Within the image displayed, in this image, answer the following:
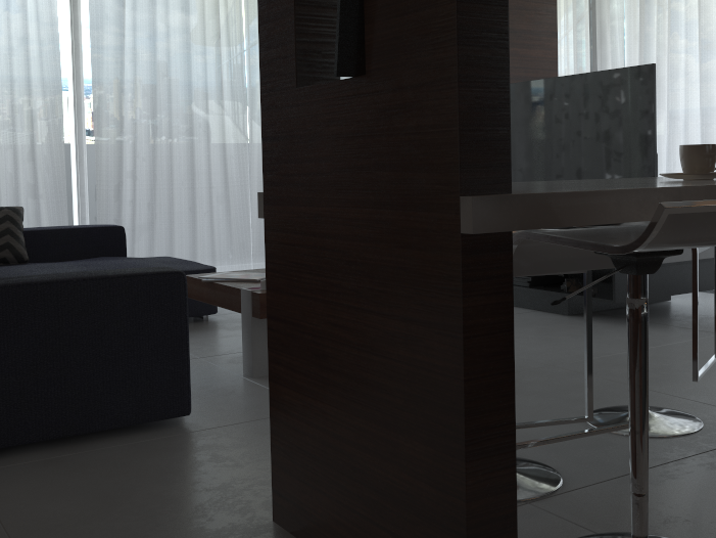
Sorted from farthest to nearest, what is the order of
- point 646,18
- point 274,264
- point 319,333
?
point 646,18 → point 274,264 → point 319,333

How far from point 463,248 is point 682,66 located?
500 centimetres

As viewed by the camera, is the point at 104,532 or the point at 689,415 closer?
the point at 104,532

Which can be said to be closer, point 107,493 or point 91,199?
point 107,493

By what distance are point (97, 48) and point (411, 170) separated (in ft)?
16.1

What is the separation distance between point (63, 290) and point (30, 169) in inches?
134

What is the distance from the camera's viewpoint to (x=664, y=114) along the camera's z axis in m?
6.02

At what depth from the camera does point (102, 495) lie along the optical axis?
233cm

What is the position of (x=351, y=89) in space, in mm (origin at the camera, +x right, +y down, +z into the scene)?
(-12, -338, 1684)

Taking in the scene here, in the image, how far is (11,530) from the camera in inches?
83.5

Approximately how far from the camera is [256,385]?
3.46 metres

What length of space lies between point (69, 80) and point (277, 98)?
4.49 metres

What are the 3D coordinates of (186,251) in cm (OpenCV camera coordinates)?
(-121, -13, 636)

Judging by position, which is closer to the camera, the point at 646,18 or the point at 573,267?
the point at 573,267

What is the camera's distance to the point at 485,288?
1.47 metres

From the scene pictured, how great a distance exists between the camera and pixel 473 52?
142 cm

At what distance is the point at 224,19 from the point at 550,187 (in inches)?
197

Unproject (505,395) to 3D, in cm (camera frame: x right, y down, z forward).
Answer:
(24, 21, 151)

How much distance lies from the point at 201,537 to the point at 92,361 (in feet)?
2.95

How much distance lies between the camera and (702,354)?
3782 mm

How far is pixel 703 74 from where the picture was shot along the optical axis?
565cm

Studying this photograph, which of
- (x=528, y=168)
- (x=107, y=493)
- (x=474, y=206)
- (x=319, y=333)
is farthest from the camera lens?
(x=528, y=168)

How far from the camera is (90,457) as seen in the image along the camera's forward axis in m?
2.64
